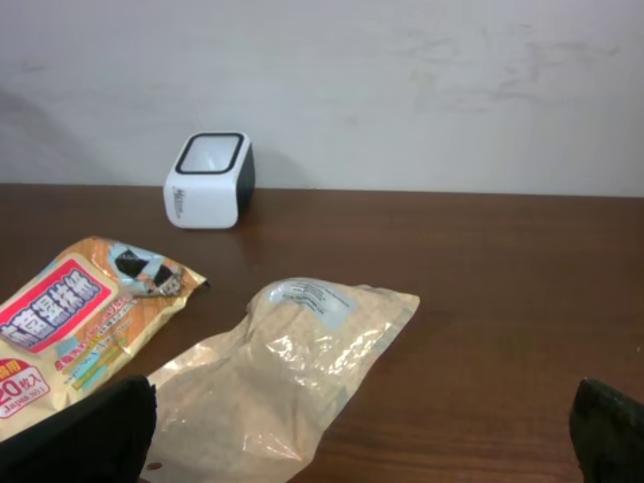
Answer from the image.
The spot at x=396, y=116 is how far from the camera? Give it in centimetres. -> 57.1 cm.
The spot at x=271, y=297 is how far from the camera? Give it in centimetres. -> 35.7 cm.
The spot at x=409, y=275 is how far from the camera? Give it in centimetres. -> 43.1 cm.
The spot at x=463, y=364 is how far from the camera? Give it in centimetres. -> 32.2 cm.
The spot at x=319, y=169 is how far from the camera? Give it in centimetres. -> 63.2 cm.
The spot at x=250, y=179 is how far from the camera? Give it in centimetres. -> 58.7 cm.
